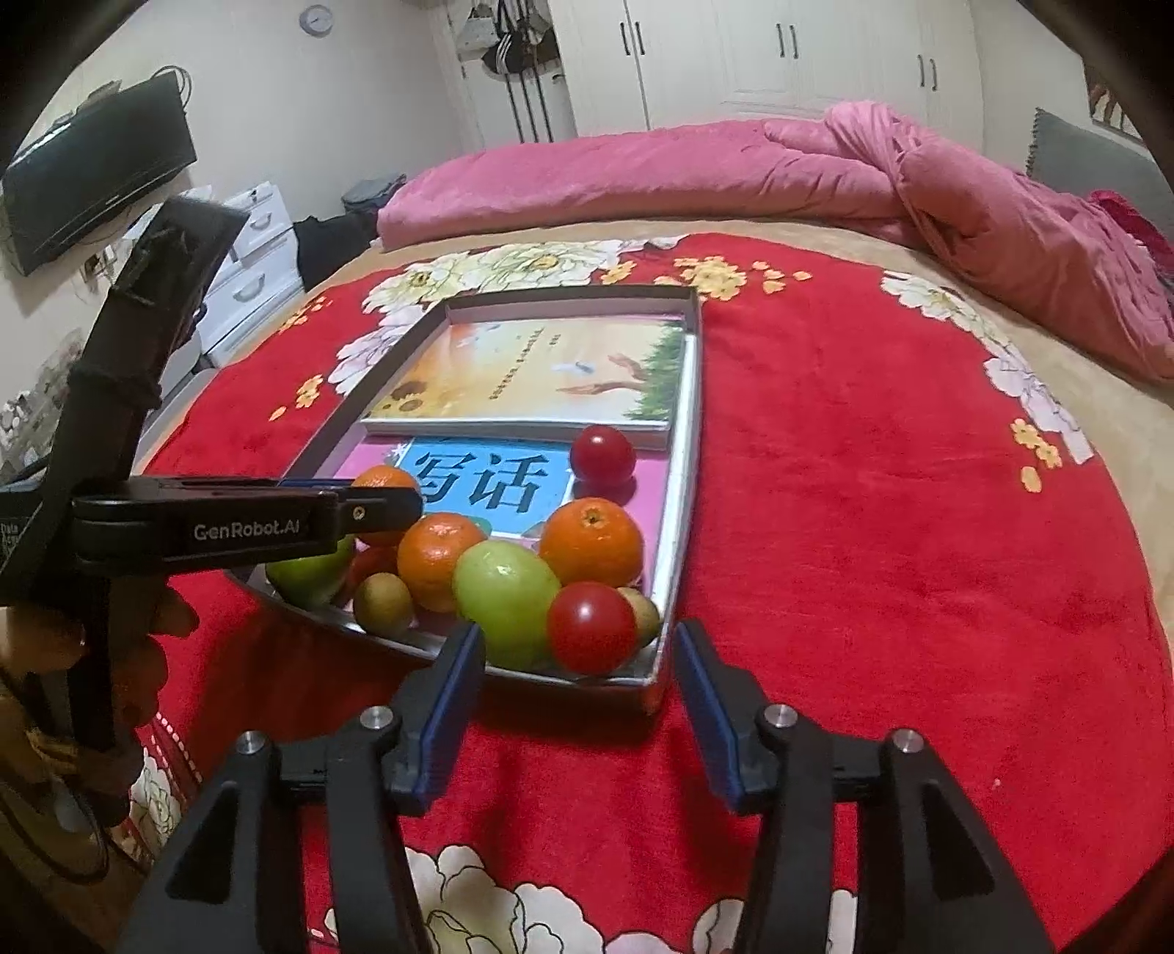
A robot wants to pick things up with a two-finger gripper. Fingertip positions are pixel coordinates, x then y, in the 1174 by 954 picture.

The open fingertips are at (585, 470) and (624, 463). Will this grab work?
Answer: No

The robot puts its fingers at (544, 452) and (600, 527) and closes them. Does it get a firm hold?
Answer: No

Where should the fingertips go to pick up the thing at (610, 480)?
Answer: [[552, 476], [657, 458]]

